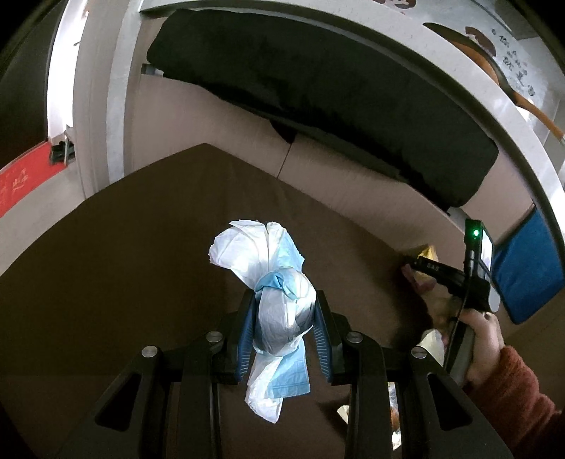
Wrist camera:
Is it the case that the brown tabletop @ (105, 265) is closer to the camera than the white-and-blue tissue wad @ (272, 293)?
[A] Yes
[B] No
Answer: B
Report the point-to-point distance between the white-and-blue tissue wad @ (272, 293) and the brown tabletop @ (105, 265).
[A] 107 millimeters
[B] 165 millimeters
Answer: B
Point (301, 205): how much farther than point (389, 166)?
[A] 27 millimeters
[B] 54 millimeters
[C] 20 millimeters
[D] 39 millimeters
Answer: B
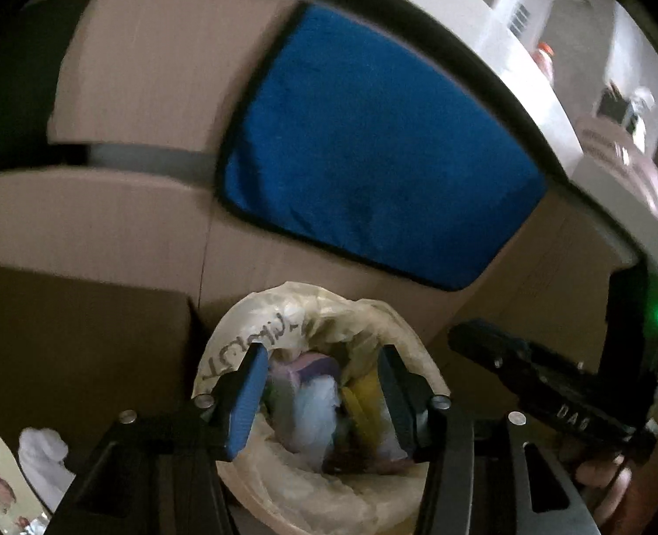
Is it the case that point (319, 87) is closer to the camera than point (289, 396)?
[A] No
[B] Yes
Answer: B
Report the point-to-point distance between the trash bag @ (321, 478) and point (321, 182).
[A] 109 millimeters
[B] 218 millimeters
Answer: B
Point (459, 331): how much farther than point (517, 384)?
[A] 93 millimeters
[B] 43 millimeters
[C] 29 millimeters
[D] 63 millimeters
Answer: B
